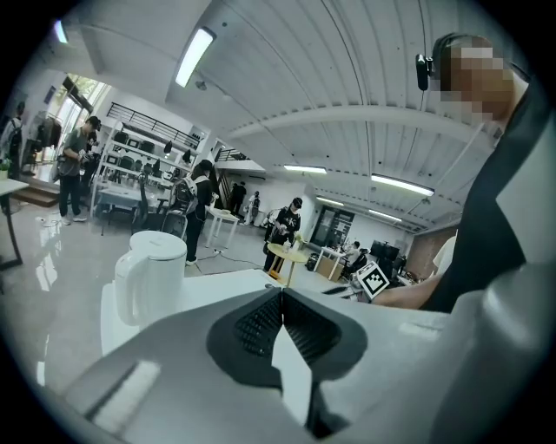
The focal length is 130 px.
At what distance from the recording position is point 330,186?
170.91 inches

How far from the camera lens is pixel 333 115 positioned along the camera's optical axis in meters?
1.41

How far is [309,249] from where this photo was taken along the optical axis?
16.686ft

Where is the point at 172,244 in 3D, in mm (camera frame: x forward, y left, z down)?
(247, 241, 50)

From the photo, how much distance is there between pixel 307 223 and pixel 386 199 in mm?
2738

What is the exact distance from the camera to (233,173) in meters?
5.28

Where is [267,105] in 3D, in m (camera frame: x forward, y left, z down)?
(1.792, 0.211, -2.002)

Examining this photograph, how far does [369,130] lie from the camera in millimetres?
1499

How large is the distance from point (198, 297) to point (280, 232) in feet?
5.61

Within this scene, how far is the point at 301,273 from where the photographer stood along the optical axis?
3.04 meters

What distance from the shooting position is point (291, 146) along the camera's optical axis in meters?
2.96

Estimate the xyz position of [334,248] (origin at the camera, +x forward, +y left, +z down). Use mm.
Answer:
(3645, -1612, 746)

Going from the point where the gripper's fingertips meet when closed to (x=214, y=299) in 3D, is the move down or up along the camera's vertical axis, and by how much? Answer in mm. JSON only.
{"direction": "down", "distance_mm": 244}

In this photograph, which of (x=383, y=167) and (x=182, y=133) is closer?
(x=383, y=167)

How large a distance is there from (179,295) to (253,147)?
4.20m

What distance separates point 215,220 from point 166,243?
2432mm

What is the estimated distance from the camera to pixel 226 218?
2563 mm

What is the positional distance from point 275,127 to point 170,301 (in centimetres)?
269.8

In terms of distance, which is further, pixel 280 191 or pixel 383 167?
pixel 280 191

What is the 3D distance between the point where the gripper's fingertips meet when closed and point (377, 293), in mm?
317

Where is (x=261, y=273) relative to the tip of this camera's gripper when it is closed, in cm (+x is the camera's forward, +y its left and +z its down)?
(69.1, 12.6, 26.9)

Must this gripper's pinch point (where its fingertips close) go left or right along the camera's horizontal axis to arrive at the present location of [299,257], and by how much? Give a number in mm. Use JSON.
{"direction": "right", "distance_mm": 253}

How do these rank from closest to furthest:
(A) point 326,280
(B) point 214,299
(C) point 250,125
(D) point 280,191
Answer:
1. (B) point 214,299
2. (C) point 250,125
3. (A) point 326,280
4. (D) point 280,191

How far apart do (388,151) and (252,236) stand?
430.5 cm

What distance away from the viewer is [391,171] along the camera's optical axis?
7.011ft

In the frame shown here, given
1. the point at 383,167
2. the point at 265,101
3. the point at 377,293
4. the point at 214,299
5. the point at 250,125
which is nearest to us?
the point at 377,293

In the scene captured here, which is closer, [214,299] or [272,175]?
[214,299]
